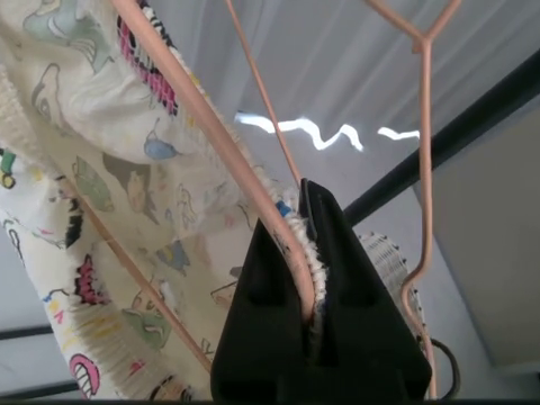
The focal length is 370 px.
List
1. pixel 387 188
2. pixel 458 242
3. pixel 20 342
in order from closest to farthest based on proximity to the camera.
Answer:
pixel 387 188 < pixel 20 342 < pixel 458 242

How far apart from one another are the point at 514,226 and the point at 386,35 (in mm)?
780

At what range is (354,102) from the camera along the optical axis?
138.8cm

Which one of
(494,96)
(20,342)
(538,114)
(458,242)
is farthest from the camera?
(458,242)

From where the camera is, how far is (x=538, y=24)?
3.788 ft

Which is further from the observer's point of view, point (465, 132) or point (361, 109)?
point (361, 109)

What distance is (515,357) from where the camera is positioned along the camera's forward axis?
1.281 metres

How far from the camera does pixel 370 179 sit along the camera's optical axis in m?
1.544

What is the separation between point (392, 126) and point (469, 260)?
2.070 ft

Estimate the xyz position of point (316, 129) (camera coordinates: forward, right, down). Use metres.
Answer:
(1.520, 0.193, -0.303)

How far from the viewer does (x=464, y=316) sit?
1.387m

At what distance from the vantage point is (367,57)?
46.49 inches

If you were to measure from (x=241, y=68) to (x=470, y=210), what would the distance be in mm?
992

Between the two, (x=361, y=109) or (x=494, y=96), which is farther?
(x=361, y=109)

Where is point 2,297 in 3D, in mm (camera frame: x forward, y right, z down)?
(919, -687, 245)

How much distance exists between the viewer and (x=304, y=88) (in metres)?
1.272

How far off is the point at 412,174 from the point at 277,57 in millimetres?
908

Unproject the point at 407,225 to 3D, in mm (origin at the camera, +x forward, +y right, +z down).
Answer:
(1502, 564, 93)

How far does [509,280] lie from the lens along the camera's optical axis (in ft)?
4.211

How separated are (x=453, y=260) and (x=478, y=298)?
0.163 meters

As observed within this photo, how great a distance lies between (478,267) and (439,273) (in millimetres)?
140

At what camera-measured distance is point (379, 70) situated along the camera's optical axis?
4.071 feet
